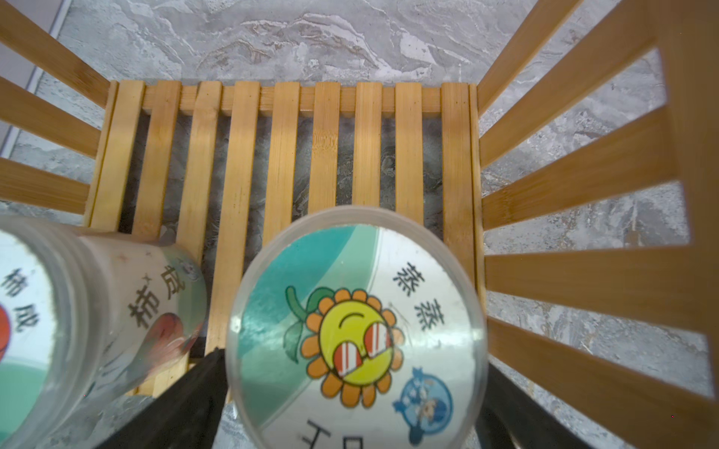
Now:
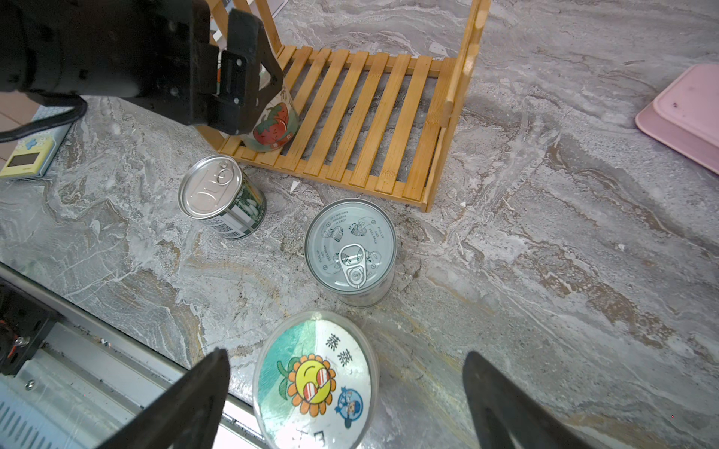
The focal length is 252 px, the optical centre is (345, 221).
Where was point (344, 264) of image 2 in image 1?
out of view
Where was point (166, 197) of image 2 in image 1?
out of view
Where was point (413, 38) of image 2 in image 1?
[367, 27]
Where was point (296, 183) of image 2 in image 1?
hidden
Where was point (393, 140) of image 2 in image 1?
hidden
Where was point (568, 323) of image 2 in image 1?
out of view
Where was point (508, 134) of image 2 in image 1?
[564, 215]
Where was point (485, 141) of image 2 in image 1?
[534, 237]
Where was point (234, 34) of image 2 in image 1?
out of view
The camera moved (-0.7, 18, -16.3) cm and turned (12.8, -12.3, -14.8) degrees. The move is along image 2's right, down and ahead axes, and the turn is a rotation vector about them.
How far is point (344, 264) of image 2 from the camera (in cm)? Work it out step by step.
Match in image 1: out of view, so can't triangulate
Estimated depth ≈ 19.6 cm
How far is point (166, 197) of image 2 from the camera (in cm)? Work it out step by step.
Match in image 1: out of view, so can't triangulate
Estimated depth ≈ 35.9 cm
